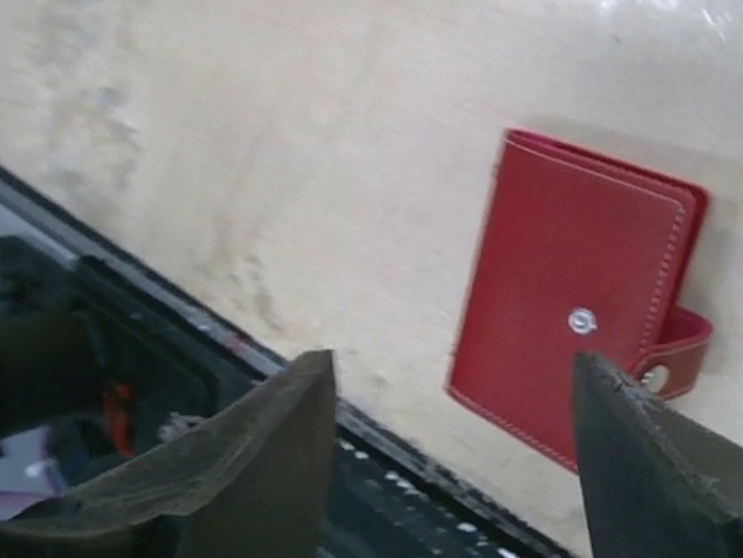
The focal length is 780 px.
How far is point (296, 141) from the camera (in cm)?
34.4
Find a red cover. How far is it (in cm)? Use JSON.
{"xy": [592, 220], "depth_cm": 25.2}
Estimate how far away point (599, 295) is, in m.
0.254
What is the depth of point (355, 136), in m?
0.326
